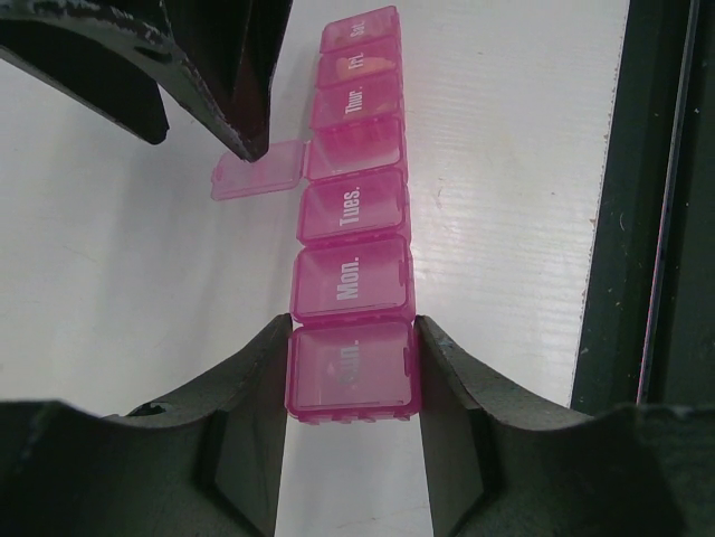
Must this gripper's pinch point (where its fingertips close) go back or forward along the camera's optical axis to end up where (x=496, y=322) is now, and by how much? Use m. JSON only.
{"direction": "forward", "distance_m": 0.067}

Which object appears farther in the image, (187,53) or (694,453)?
(187,53)

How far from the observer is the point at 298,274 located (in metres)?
0.144

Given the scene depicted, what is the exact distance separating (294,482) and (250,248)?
121mm

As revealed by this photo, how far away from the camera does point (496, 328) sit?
21.6 cm

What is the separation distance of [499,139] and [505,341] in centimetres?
10.4

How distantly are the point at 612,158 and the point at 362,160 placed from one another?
14.4cm

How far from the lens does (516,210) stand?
8.72 inches

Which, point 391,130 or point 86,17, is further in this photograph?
point 391,130

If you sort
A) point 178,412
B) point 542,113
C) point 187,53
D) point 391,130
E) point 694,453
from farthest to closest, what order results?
point 542,113 → point 391,130 → point 187,53 → point 178,412 → point 694,453

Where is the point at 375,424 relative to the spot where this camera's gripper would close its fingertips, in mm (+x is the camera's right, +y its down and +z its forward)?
(9, 56, 67)

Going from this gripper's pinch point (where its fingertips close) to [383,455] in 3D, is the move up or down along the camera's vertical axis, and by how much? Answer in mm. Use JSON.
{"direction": "down", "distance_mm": 71}

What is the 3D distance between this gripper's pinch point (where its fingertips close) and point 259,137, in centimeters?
8.0

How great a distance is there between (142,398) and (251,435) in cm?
17.3

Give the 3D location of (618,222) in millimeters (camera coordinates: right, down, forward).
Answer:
(129, -27, 217)

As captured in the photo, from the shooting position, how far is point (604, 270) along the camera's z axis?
0.706 feet

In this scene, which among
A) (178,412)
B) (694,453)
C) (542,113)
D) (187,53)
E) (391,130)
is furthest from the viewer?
(542,113)

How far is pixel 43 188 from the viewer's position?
0.829 ft

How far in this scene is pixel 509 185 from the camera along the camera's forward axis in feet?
0.733

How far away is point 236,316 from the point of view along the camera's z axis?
0.231 m

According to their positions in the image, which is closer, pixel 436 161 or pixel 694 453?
pixel 694 453

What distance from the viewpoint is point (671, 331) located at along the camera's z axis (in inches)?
8.11

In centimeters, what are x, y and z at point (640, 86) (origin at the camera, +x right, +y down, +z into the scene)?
(14.6, -9.8, 22.5)

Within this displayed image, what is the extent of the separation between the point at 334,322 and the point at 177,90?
0.082 meters

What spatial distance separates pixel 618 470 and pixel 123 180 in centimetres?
27.2

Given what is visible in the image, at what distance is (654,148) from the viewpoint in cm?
22.2

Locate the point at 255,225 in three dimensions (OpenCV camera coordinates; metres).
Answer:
(-0.056, -0.027, 0.236)
